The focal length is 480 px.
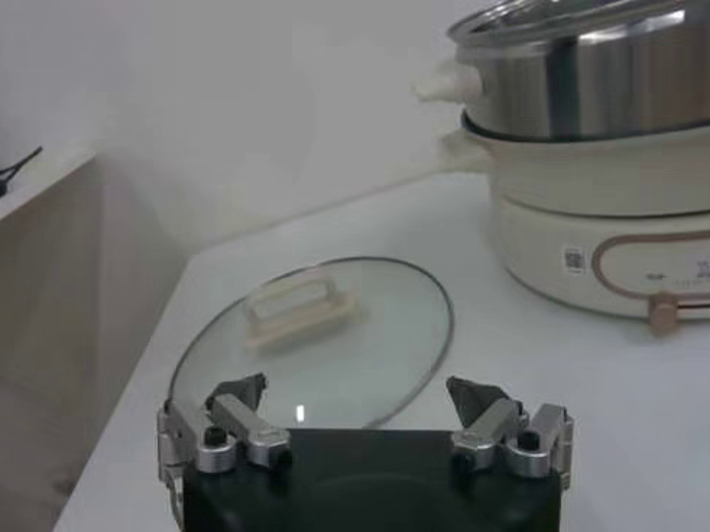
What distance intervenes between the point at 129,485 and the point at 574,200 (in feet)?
1.297

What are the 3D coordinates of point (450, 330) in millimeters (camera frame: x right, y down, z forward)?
(82, 55, 413)

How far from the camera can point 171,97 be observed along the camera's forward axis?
64.5 centimetres

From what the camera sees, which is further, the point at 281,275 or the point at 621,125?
the point at 281,275

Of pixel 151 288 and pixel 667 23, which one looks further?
pixel 151 288

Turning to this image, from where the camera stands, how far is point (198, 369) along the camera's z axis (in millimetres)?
463

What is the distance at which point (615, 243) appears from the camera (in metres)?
0.330

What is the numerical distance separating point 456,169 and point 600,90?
13.8 cm

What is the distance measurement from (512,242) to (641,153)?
13.7 centimetres

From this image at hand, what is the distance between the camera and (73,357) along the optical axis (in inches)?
32.54

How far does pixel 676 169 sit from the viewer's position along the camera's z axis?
28.6cm

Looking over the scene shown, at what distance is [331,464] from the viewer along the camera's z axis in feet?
0.469

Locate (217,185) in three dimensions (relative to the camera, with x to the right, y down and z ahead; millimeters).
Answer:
(-207, -120, 709)

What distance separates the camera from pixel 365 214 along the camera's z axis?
0.669m

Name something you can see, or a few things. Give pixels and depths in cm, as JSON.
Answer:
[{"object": "cover", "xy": [310, 340], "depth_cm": 45.4}, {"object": "steamer", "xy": [642, 159], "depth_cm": 28.9}]

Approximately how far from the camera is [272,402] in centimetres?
39.3

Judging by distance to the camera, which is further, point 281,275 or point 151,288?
point 151,288

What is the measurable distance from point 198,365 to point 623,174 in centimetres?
39.8
